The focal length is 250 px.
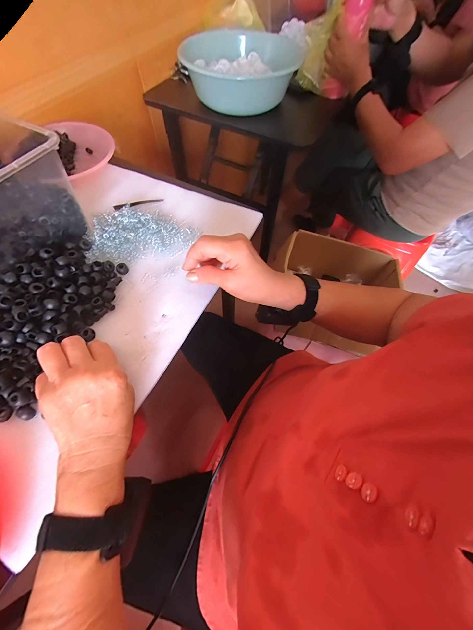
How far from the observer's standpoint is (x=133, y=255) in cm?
39.7

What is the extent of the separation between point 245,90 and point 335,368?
2.131 feet

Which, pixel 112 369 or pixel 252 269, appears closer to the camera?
pixel 112 369

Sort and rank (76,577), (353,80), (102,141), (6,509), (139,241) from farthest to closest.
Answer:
(353,80), (102,141), (139,241), (6,509), (76,577)

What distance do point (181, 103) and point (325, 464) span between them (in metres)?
0.960

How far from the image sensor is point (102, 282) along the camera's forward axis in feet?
1.195

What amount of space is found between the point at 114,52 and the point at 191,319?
0.659 metres

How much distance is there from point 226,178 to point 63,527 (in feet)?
4.141

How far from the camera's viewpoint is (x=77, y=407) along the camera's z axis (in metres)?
0.231

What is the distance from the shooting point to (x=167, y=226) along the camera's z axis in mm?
418

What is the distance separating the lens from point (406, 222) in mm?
770

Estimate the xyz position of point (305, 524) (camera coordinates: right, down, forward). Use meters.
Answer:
(0.054, 0.164, 0.194)

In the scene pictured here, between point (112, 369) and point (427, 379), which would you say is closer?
point (427, 379)

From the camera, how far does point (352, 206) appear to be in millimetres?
859

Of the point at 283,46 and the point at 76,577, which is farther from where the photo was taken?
the point at 283,46

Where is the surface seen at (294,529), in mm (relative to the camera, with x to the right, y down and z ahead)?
(46, 171, 197)

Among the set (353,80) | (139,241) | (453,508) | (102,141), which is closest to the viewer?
(453,508)

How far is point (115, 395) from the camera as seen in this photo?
0.799ft

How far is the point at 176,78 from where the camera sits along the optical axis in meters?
0.713

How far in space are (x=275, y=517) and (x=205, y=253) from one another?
0.271 meters

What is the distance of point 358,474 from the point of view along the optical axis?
0.631ft

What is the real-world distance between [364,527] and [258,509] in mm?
94

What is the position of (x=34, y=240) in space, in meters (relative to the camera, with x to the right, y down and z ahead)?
(-0.281, -0.104, 0.346)
